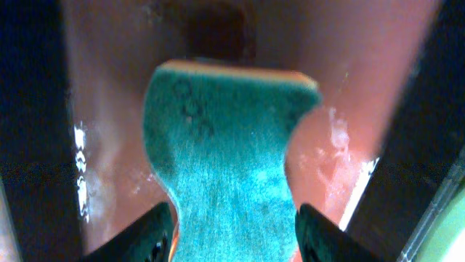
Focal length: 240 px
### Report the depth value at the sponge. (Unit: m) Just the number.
0.087

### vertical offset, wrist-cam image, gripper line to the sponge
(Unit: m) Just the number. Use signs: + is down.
-0.041

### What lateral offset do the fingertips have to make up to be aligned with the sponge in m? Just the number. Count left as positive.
+0.003

